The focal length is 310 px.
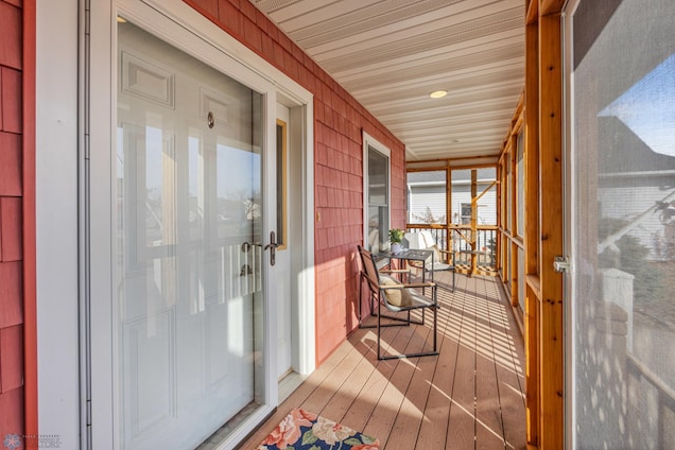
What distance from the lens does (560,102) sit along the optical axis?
3.92ft

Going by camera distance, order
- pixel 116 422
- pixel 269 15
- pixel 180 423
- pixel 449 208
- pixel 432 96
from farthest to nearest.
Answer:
pixel 449 208 > pixel 432 96 > pixel 269 15 > pixel 180 423 > pixel 116 422

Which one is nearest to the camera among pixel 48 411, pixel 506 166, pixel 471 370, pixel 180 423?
pixel 48 411

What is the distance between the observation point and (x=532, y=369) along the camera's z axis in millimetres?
1535

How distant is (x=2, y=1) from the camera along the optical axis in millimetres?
850

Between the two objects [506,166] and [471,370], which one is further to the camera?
[506,166]

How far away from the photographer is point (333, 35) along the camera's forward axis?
81.3 inches

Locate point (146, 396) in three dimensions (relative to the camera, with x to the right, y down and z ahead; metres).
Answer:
(-0.82, 0.73, 1.32)

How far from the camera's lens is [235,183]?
1719 mm

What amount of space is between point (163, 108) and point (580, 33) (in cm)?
162

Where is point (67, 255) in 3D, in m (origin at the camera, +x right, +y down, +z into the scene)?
(-0.85, 0.09, 0.96)

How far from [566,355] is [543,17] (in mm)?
1349

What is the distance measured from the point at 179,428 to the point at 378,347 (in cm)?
157

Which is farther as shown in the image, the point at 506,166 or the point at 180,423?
the point at 506,166

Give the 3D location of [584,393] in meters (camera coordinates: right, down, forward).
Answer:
(0.81, 0.55, 1.01)

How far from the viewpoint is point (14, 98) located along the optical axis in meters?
0.87

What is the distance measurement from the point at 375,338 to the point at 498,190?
14.5 ft

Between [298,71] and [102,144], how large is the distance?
1.53 m

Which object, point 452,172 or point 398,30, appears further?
point 452,172

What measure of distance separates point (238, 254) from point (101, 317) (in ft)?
2.51

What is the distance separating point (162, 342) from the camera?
4.50ft

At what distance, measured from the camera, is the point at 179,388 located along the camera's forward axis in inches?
57.3

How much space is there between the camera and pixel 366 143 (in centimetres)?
355
